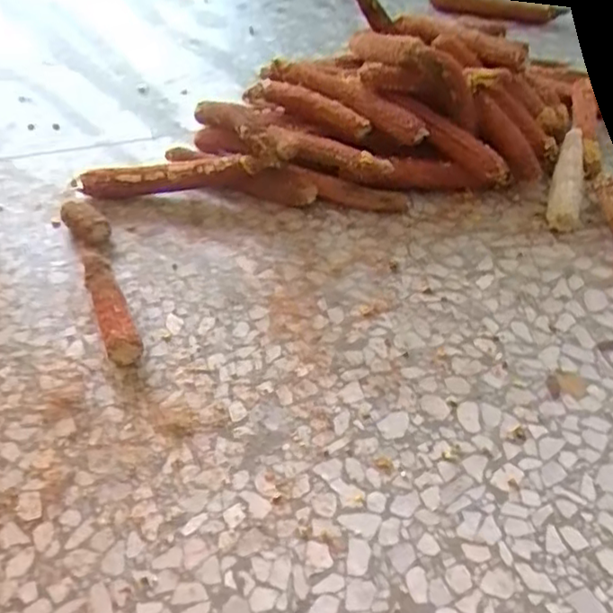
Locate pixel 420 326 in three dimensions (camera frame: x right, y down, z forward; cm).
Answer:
(10.7, 1.9, 61.3)

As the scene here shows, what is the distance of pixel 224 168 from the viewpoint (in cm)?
74.7

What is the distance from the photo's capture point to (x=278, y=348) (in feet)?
1.98

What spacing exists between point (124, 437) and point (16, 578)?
12.9 centimetres

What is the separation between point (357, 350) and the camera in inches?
23.49

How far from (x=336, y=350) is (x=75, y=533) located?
0.859 feet

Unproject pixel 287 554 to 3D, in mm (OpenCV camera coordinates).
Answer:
(-14, 180, 473)

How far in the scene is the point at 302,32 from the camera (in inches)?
42.42

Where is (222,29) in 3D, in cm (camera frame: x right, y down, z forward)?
(-15.3, -50.4, 118.4)

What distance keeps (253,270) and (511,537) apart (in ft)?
1.17

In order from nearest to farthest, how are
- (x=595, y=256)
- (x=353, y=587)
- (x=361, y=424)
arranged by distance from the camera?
(x=353, y=587) → (x=361, y=424) → (x=595, y=256)

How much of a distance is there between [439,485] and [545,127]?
47.3cm

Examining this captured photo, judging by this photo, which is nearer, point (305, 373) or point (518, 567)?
point (518, 567)

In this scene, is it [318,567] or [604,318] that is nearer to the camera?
[318,567]

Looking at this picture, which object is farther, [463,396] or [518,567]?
[463,396]

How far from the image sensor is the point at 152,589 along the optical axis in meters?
0.46

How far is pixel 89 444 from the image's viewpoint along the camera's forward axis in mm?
550

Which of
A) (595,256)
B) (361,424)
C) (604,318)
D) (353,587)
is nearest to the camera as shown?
(353,587)

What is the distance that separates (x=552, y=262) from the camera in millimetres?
658

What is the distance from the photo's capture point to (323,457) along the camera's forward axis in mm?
525

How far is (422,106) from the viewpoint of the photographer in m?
0.72

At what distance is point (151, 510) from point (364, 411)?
18.9 cm

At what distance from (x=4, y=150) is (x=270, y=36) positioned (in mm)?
476
